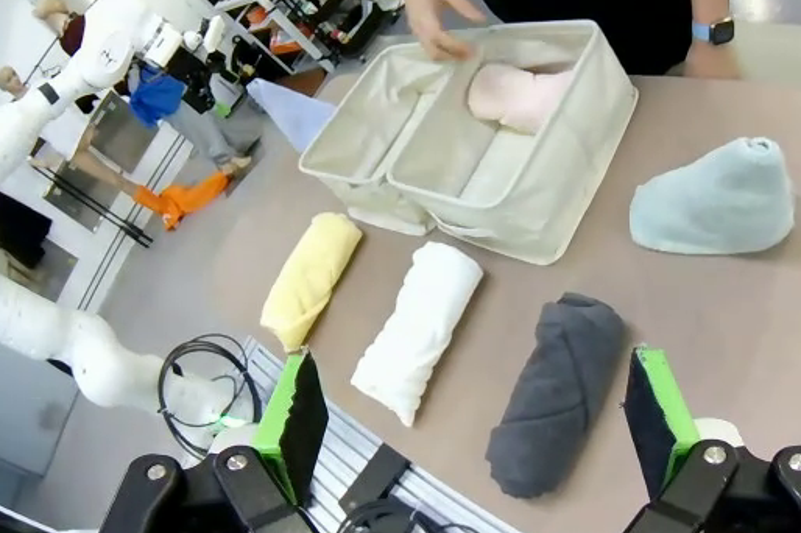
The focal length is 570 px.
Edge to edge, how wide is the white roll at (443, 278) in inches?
3.0 in
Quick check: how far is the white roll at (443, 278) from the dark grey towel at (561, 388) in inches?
8.5 in
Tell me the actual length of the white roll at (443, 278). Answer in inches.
8.2 in
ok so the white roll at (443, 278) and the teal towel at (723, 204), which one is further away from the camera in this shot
the white roll
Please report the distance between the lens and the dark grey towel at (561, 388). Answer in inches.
20.4 in
